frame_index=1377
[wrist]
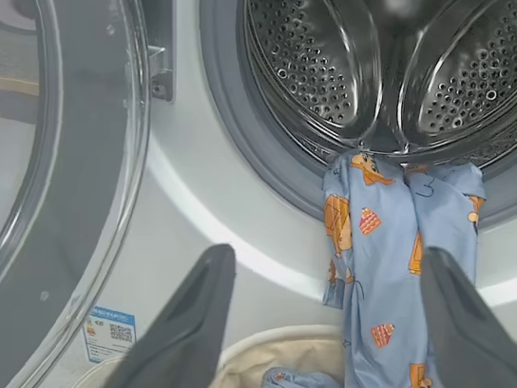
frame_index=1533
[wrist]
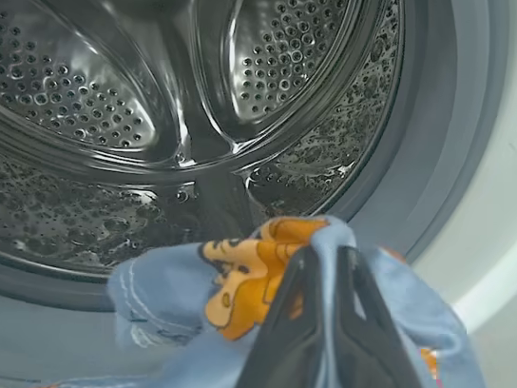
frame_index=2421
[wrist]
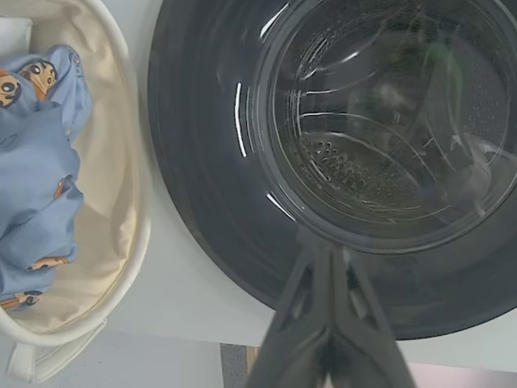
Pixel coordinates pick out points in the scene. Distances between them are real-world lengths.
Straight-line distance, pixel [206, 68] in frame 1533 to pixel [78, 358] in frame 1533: 366 millimeters.
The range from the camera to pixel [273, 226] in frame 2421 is 531 millimeters.
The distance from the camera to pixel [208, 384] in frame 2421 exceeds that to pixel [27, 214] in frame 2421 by 992 millimeters.
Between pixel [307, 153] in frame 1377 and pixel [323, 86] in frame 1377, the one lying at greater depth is pixel [323, 86] in frame 1377.
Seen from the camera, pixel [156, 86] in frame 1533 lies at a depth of 566 millimeters.
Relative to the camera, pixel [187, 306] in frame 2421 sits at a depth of 624 millimeters.
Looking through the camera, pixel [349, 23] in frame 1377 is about 678 millimeters away.
